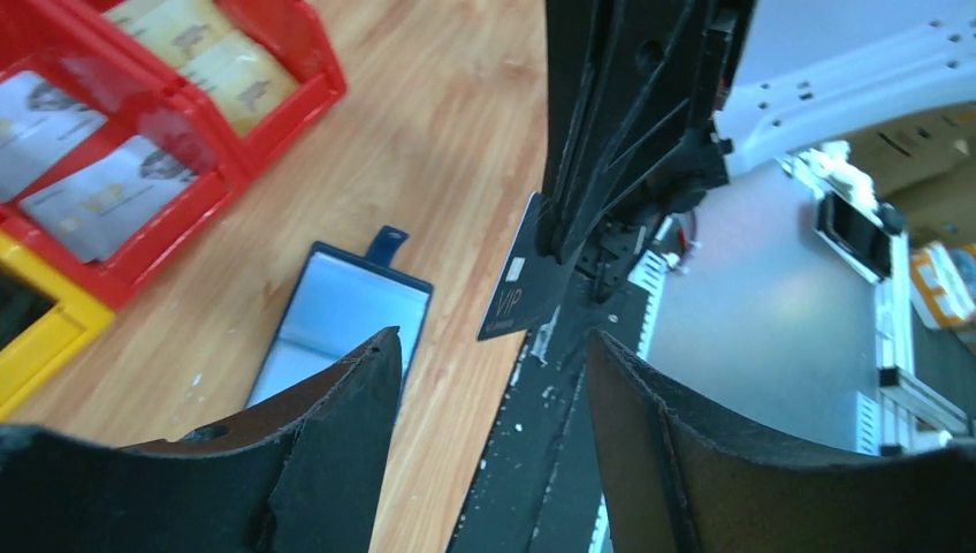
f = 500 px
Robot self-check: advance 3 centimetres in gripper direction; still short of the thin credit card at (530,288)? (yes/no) Yes
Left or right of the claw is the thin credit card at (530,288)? right
